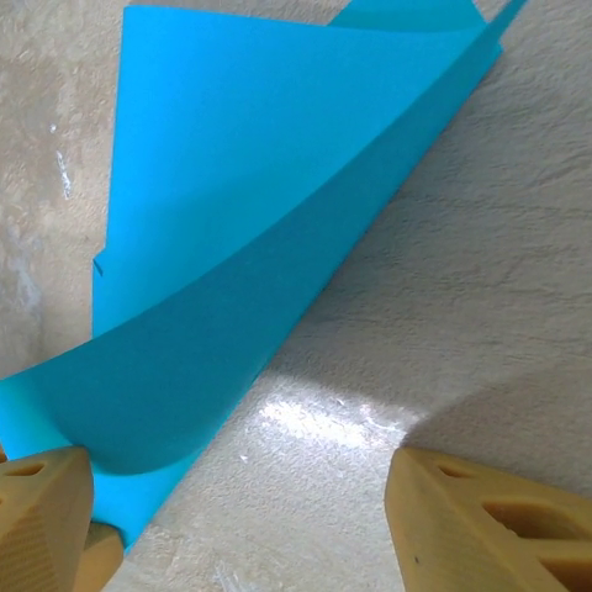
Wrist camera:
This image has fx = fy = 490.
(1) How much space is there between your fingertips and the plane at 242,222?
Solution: 4.8 cm
